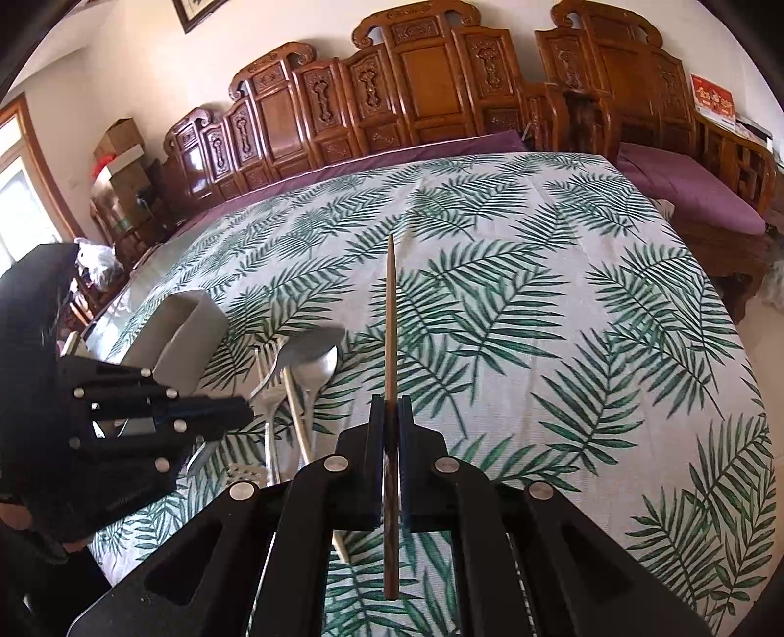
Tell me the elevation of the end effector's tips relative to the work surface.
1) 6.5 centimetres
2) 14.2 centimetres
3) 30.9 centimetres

1)

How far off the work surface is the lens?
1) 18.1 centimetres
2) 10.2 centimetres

1)

